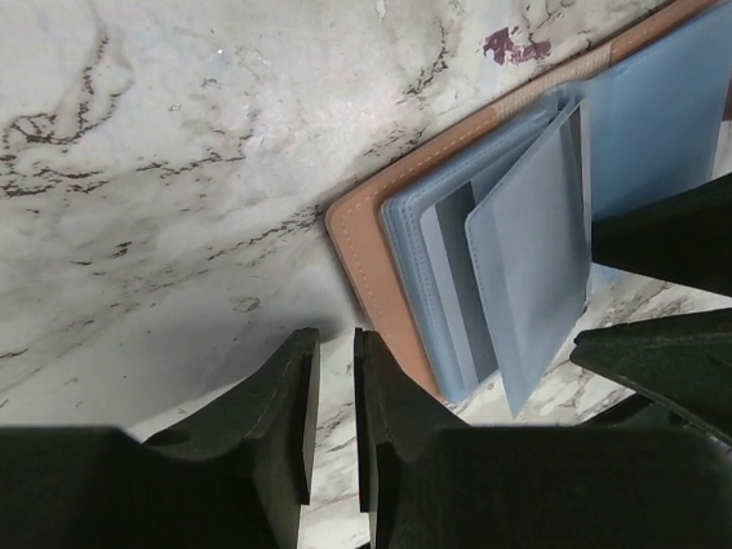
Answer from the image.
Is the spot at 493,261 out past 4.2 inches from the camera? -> Yes
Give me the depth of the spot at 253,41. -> 4.1 inches
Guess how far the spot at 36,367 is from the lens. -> 4.5 inches
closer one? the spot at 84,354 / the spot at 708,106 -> The spot at 84,354
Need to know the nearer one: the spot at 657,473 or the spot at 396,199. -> The spot at 657,473
